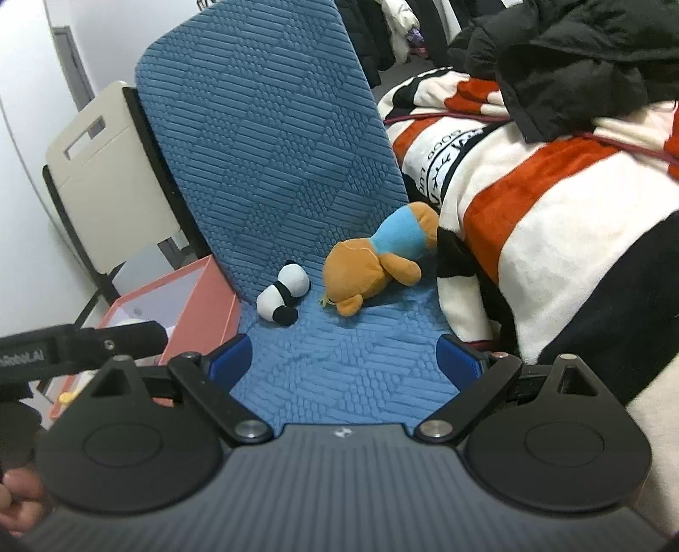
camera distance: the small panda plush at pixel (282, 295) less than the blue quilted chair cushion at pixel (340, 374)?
No
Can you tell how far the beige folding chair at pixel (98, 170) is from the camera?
460 millimeters
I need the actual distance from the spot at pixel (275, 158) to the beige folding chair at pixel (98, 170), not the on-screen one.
387 millimeters
